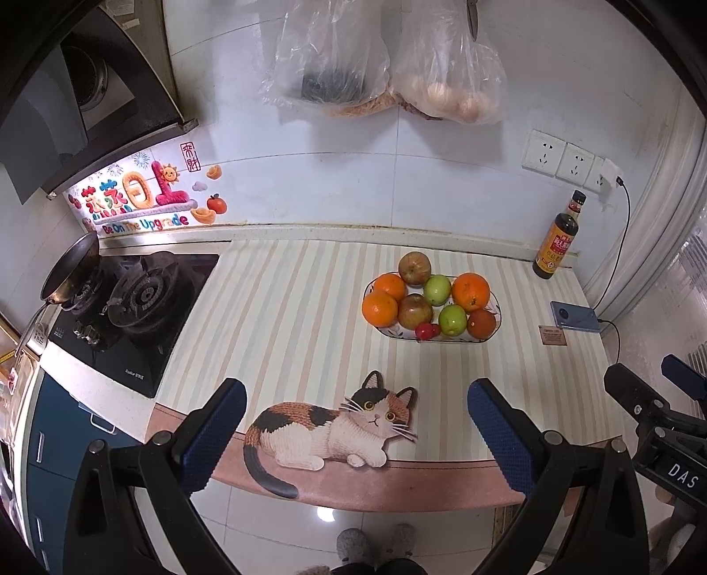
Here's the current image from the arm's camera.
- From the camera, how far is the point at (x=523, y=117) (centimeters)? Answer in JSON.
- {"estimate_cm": 34.7}
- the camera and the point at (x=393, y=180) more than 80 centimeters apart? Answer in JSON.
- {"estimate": false}
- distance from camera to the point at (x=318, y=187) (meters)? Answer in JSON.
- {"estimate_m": 0.552}
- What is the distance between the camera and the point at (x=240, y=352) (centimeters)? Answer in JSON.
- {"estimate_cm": 47.7}
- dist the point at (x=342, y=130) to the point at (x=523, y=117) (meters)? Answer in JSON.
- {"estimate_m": 0.351}
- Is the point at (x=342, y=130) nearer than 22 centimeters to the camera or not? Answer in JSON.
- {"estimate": false}
